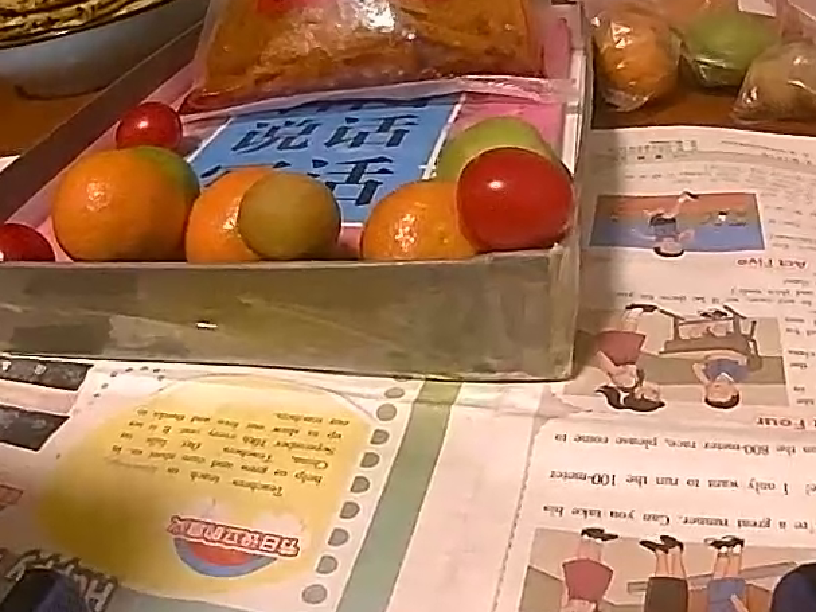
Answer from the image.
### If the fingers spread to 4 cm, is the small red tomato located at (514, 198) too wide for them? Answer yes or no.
No.

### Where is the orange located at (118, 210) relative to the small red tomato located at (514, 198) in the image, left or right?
Left.

